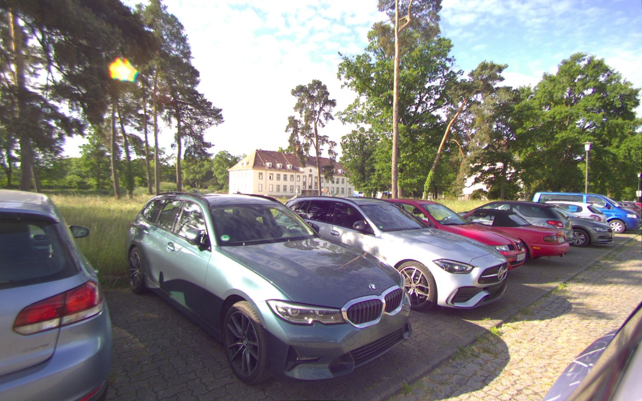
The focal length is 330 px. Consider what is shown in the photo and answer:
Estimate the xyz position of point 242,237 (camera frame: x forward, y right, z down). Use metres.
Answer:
(4.63, -1.04, 0.55)

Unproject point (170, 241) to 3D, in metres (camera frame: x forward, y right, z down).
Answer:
(3.91, -1.73, 0.51)

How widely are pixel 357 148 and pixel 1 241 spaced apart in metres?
75.4

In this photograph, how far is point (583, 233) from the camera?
1143 centimetres

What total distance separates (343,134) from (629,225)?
6453 centimetres

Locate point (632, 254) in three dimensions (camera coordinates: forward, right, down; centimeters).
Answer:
(984, 938, 164)

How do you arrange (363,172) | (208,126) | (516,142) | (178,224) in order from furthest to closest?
(363,172)
(516,142)
(208,126)
(178,224)

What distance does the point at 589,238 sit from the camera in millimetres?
11142

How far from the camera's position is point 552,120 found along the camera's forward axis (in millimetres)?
63936

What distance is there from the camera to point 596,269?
7489 millimetres

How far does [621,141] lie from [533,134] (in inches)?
521

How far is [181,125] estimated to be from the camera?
42393 mm

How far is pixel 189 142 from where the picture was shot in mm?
47866

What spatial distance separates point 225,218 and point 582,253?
10120 millimetres

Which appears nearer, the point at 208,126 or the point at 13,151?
the point at 13,151

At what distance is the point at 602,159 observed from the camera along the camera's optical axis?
5565 cm

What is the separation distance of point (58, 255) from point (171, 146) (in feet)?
135

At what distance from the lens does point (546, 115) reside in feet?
193

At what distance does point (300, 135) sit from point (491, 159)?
107 feet

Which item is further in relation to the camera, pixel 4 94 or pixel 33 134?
pixel 4 94

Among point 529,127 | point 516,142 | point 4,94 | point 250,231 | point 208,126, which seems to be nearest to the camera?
point 250,231

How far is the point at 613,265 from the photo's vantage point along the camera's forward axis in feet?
26.3

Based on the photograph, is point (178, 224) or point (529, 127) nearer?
point (178, 224)
